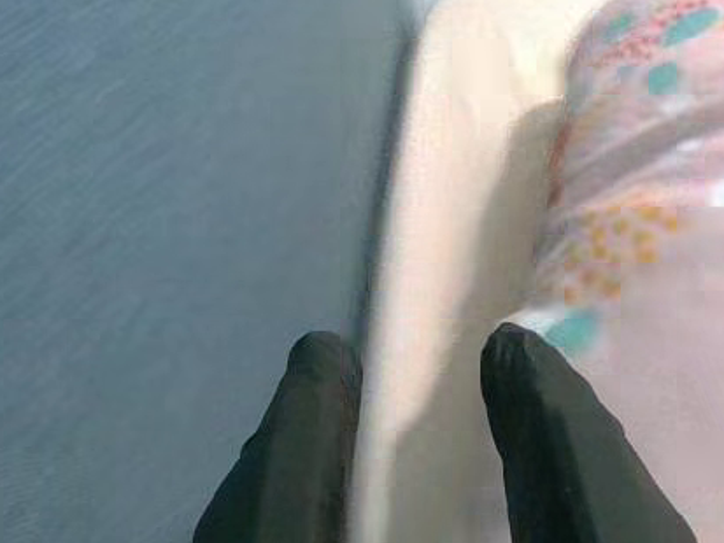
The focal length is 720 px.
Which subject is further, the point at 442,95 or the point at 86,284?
the point at 442,95

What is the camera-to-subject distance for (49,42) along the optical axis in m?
0.161

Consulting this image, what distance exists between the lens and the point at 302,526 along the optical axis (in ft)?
0.218

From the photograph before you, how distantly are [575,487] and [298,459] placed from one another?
28mm

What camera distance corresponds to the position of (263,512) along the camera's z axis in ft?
0.217

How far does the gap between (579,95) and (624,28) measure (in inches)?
1.84

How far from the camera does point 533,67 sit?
0.603 meters

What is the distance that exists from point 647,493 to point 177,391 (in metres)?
0.164

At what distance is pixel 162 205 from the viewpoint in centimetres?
20.4

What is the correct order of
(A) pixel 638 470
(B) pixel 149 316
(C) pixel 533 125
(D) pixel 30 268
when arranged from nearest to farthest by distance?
(A) pixel 638 470 < (D) pixel 30 268 < (B) pixel 149 316 < (C) pixel 533 125

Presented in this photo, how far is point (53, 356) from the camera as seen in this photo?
0.534 feet

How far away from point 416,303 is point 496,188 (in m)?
0.109

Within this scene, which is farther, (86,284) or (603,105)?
(603,105)

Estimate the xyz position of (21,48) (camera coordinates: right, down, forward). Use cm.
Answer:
(-7.3, -4.8, 15.3)

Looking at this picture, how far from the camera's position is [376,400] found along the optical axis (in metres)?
0.374

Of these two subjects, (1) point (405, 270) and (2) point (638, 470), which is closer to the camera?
(2) point (638, 470)

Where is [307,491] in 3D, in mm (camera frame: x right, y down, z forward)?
(-5, 22, 70)

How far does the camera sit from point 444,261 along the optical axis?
0.440 meters

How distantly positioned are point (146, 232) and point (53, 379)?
0.166 feet

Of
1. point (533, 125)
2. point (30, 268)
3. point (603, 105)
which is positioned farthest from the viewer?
point (533, 125)

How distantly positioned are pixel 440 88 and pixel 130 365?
48.6cm

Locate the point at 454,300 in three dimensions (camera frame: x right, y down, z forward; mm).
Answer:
(53, 17, 411)

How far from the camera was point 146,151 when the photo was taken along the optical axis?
197 millimetres
